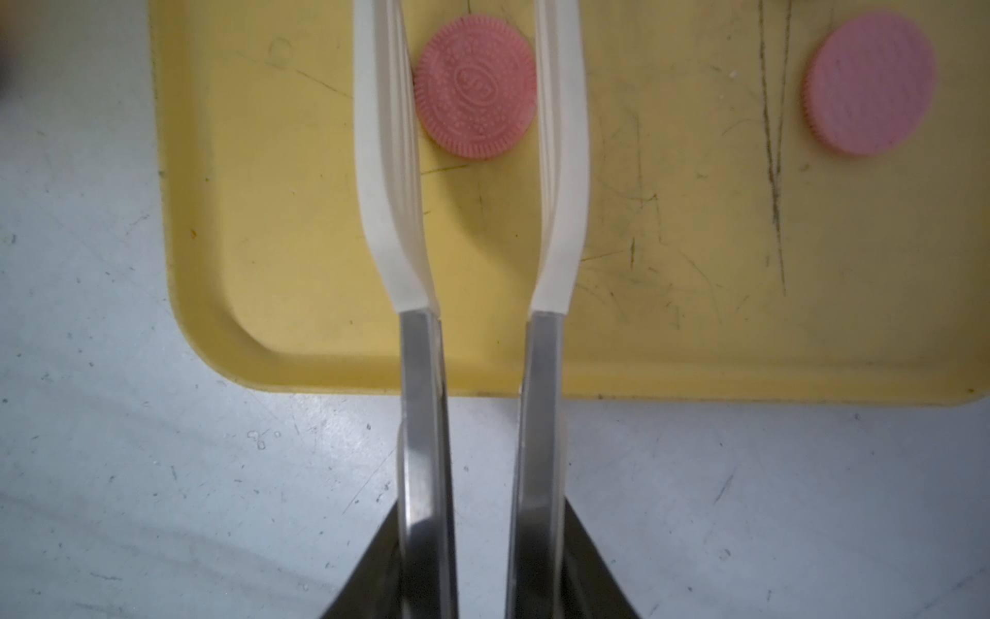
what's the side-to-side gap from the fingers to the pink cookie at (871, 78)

right: 13.5 cm

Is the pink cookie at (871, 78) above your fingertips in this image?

yes

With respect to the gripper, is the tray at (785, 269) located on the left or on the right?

right

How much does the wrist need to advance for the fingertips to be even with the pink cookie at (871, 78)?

8.0 cm

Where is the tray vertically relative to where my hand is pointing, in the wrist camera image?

up: 4.2 cm

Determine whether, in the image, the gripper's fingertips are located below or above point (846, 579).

above

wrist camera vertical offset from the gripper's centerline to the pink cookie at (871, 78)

up: 10.1 cm

